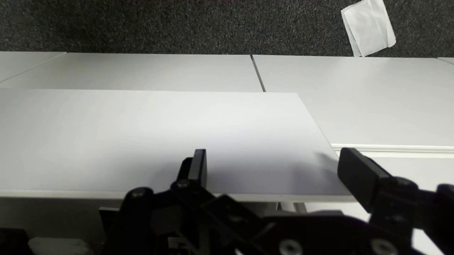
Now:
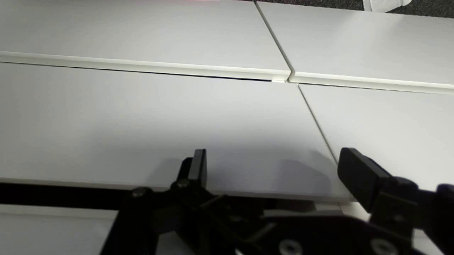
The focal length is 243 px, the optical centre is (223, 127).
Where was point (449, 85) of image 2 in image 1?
[420, 145]
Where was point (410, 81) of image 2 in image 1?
[385, 143]
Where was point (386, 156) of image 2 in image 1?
hidden
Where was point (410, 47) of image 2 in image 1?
[389, 101]
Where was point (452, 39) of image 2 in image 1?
[430, 86]
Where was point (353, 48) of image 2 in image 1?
[337, 107]
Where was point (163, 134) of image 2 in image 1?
hidden
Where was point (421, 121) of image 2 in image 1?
hidden
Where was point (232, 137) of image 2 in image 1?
hidden
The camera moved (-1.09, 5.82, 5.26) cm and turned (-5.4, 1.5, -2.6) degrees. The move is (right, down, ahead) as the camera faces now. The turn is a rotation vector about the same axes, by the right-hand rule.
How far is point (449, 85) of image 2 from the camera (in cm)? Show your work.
Same point in image 1: (420, 145)
Lens distortion: small
Without the rotation = (420, 145) rotated by (5.4, -1.5, 2.6) degrees = (408, 130)
Parallax in y = 130 - 85 = 45 px
Pixels from centre = 130 - 127 = 3 px
Depth = (focal length · move down - pixels from centre · move ahead) / parallax = (243 · 5.82 - 3 · 5.26) / 45 = (1414.26 - 15.78) / 45 = 1398.48 / 45 = 31.1 cm
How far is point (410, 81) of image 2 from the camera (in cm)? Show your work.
Same point in image 1: (385, 143)
Lens distortion: small
Without the rotation = (385, 143) rotated by (5.4, -1.5, 2.6) degrees = (375, 127)
Parallax in y = 127 - 81 = 46 px
Pixels from centre = 127 - 127 = 0 px
Depth = (focal length · move down - pixels from centre · move ahead) / parallax = (243 · 5.82 - 0 · 5.26) / 46 = (1414.26 - 0) / 46 = 1414.26 / 46 = 30.7 cm
